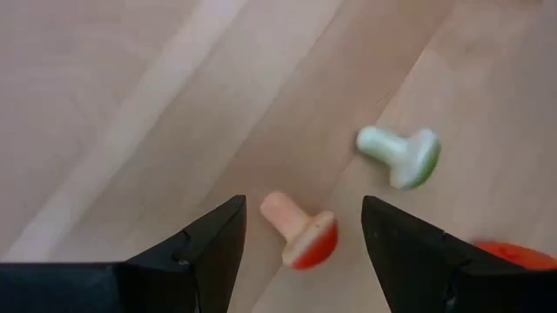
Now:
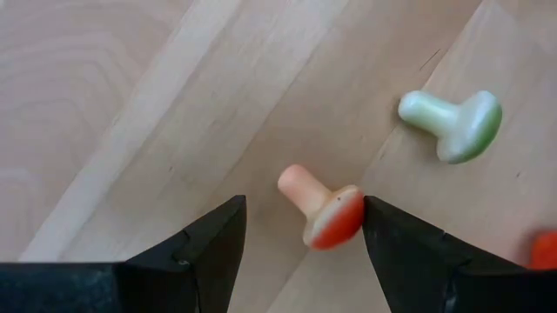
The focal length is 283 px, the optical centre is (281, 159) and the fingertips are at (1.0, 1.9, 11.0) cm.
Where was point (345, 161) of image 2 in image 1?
[311, 188]
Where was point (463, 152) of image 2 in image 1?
[411, 181]
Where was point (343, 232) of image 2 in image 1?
[319, 255]
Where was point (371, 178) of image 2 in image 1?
[336, 202]
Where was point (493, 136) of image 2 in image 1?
[434, 169]
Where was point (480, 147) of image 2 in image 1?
[425, 178]
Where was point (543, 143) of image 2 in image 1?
[474, 172]
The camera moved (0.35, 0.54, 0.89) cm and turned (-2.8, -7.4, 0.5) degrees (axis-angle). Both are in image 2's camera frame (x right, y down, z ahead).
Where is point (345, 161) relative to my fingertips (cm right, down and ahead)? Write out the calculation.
Same point in image 1: (311, 188)
Lens distortion: small
With the camera's turn undone = (311, 188) rotated by (2.8, 7.4, -0.5) degrees = (349, 174)
Parallax in y = 174 - 161 = 13 px
Pixels from centre = 174 - 159 = 15 px
Depth = (focal length · move down - pixels from centre · move ahead) / parallax = (283 · 0.54 - 15 · 0.89) / 13 = (152.82 - 13.35) / 13 = 139.47 / 13 = 10.7 cm
Right of the camera = (x - centre x) · depth / focal length = (345 - 281) · 10.7 / 283 = 2.4 cm
Down from the camera = (y - centre y) · depth / focal length = (161 - 159) · 10.7 / 283 = 0.1 cm
Offset = (right, down, depth) - fingertips = (2.4, 0.1, 10.7) - (1.0, 1.9, 11.0) = (1.4, -1.8, -0.3) cm
Between the fingers? maybe
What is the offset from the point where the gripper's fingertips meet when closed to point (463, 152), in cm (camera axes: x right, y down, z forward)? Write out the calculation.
Same point in image 1: (411, 181)
Lens distortion: small
With the camera's turn undone = (411, 181) rotated by (2.8, 7.4, -0.5) degrees = (458, 167)
Parallax in y = 167 - 152 = 15 px
Pixels from centre = 167 - 159 = 8 px
Depth = (focal length · move down - pixels from centre · move ahead) / parallax = (283 · 0.54 - 8 · 0.89) / 15 = (152.82 - 7.12) / 15 = 145.7 / 15 = 9.7 cm
Right of the camera = (x - centre x) · depth / focal length = (463 - 281) · 9.7 / 283 = 6.2 cm
Down from the camera = (y - centre y) · depth / focal length = (152 - 159) · 9.7 / 283 = -0.2 cm
Offset = (right, down, depth) - fingertips = (6.2, -0.2, 9.7) - (1.0, 1.9, 11.0) = (5.2, -2.1, -1.3) cm
Between the fingers? no
